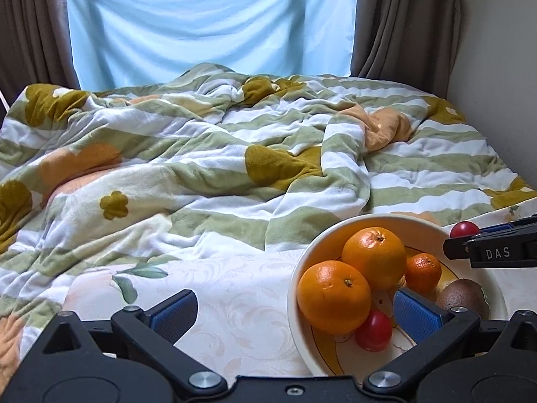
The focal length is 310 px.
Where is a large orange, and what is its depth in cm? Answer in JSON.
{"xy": [334, 297], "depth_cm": 20.4}
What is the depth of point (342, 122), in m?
0.743
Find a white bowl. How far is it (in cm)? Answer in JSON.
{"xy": [325, 354], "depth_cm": 21.9}
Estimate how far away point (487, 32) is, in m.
0.806
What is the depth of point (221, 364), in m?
0.218
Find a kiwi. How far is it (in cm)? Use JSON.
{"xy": [464, 291], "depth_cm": 21.7}
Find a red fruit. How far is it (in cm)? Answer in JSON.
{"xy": [373, 336], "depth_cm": 21.4}
